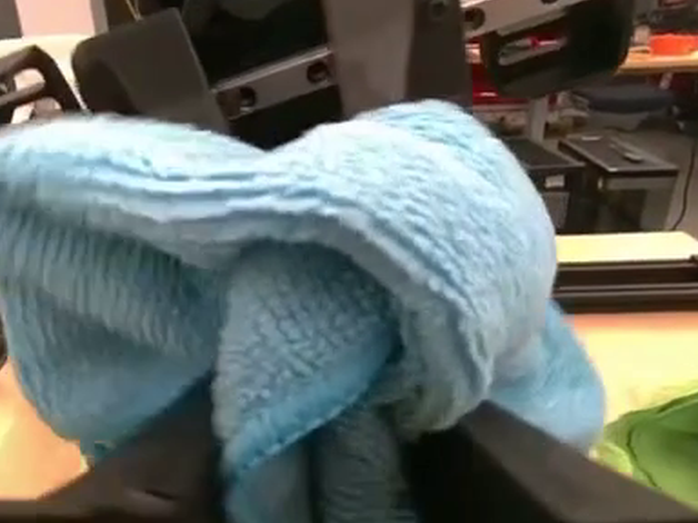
[INFO] sensor-to-spot at column 406, row 433 distance (meters): 0.08
[INFO] the spot at column 320, row 224 camera range (meters): 0.07
[INFO] viewer distance to the spot at column 331, row 302 (meters): 0.08
[INFO] depth at the spot at column 175, row 449 (meters): 0.07
[INFO] depth of the spot at column 319, row 302 (meters): 0.08
[INFO] depth at the spot at column 506, row 425 (meters): 0.08
